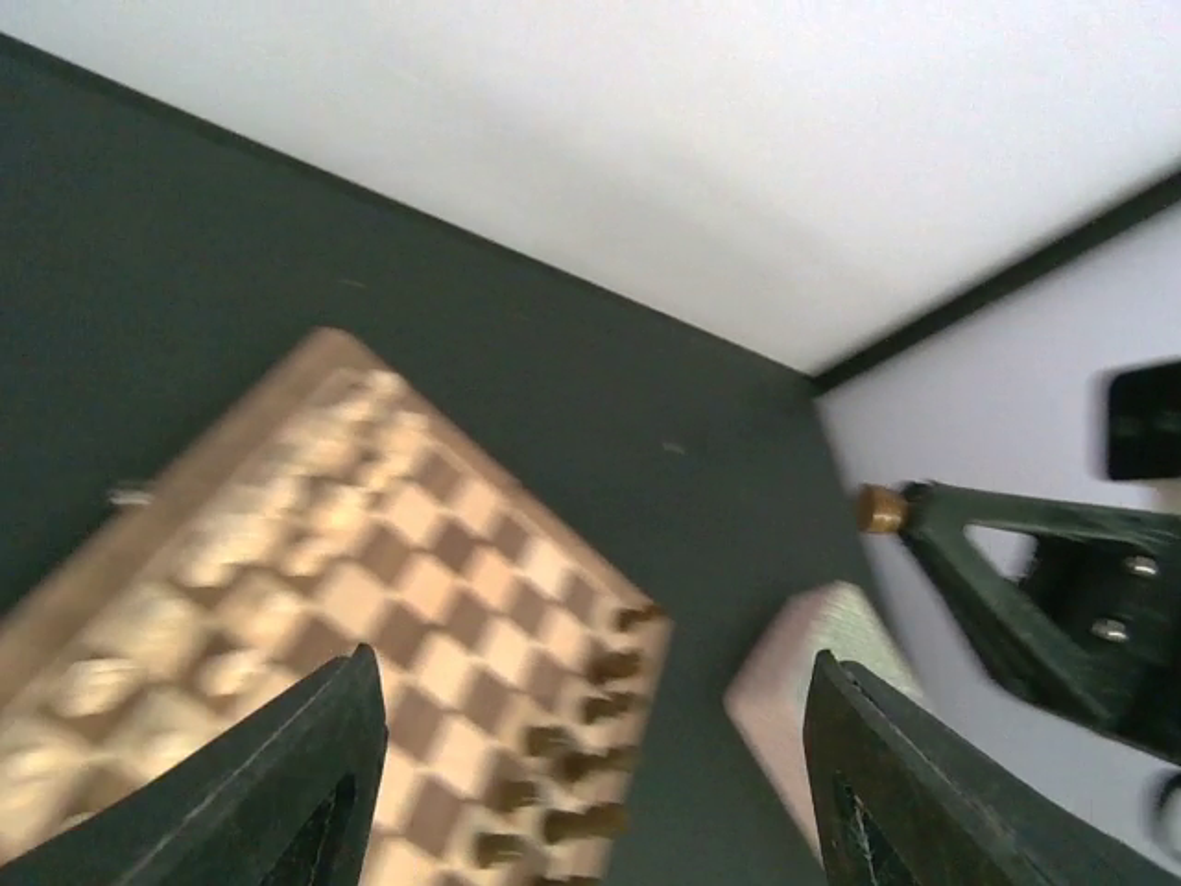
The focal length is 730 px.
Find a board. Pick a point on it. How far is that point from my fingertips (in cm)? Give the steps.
Where the fingertips would meet: at (598, 698), depth ≈ 9.6 cm
Board: at (334, 521), depth ≈ 35.8 cm
Forward = object depth − fingertip depth = 35.8 − 9.6 = 26.2 cm
Right of the fingertips ≈ -12.8 cm
Down from the fingertips ≈ 0.3 cm
Total distance = √(forward² + right² + down²) = √(26.2² + (-12.8)² + 0.3²) = 29.2 cm
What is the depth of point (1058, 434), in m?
0.739
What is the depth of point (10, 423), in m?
0.307
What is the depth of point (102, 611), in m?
0.279
